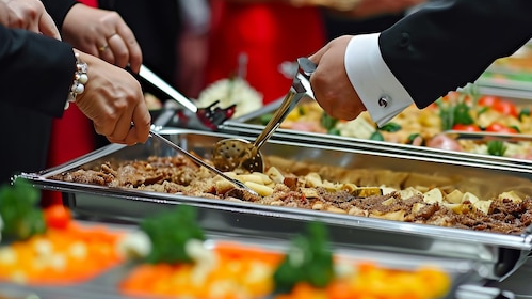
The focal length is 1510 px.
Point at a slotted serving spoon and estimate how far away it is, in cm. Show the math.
Position in the image: (251, 151)
Opposite edges: (225, 170), (315, 64)
Span in the image = √((315 − 225)² + (170 − 64)²) = 139 px
Actual span ≈ 16.2 cm
Depth = focal length × actual span ÷ span in the image = 1510 × 16.2 ÷ 139 = 176.0 cm
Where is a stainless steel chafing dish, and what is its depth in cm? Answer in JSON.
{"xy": [340, 227], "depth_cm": 149.1}
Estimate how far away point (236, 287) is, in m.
1.25
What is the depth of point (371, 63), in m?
1.56
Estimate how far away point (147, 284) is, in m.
1.25
